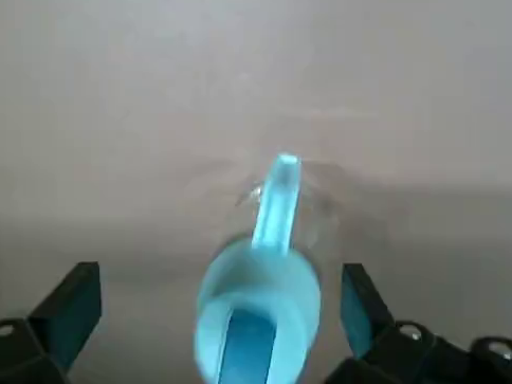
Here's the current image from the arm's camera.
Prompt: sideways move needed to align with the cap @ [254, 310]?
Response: 12 millimeters right

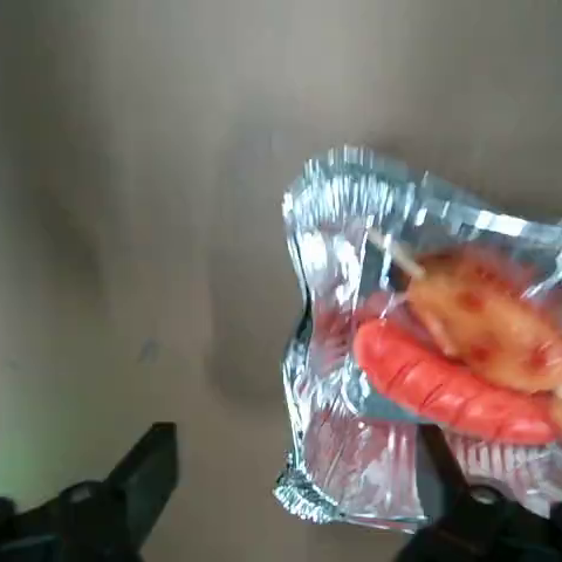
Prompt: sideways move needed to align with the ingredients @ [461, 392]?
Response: 61 millimeters right

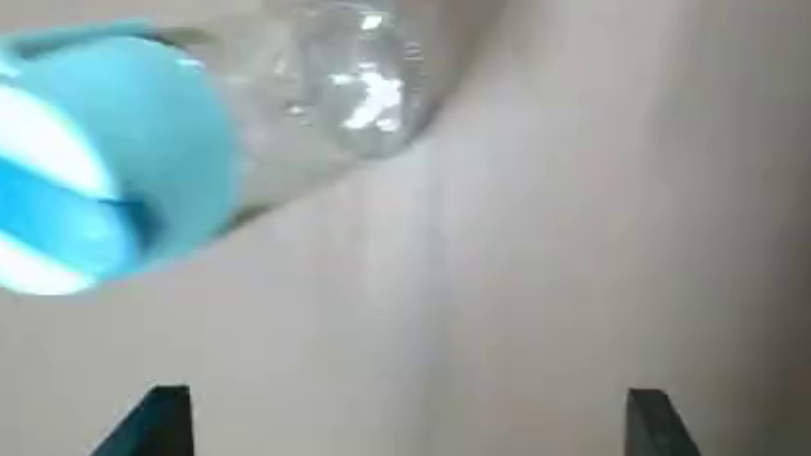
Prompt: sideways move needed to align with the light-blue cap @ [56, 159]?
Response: 86 millimeters left

